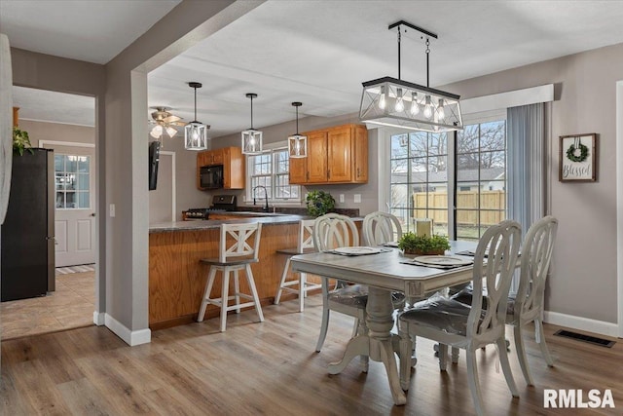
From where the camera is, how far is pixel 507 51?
345 cm

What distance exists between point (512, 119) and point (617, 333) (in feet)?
6.48

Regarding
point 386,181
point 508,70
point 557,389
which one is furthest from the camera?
point 386,181

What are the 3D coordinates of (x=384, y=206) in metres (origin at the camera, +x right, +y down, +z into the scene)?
(0.92, -0.02, 5.24)

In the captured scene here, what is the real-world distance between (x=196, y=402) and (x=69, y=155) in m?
5.93

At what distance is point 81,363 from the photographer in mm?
2834

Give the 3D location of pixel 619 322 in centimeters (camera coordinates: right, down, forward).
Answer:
(244, 91, 330)

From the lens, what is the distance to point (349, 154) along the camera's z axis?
530 centimetres

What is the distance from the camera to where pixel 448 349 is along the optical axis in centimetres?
287

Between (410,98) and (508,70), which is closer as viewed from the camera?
(410,98)

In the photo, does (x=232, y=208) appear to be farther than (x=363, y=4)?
Yes

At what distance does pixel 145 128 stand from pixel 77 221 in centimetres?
444

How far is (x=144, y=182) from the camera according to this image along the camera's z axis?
10.8 ft

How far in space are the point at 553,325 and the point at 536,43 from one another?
92.6 inches

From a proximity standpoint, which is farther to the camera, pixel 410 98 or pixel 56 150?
pixel 56 150

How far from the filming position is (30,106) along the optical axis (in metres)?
5.52

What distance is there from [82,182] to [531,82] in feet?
21.9

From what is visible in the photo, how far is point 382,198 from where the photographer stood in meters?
5.25

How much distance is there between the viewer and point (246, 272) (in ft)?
12.2

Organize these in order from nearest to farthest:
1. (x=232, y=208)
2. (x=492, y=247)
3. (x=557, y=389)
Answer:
(x=492, y=247)
(x=557, y=389)
(x=232, y=208)

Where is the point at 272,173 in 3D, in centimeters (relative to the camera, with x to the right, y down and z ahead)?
(-67, -58, 711)

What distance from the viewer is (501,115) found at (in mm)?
4031

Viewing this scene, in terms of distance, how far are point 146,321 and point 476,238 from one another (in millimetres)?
3184
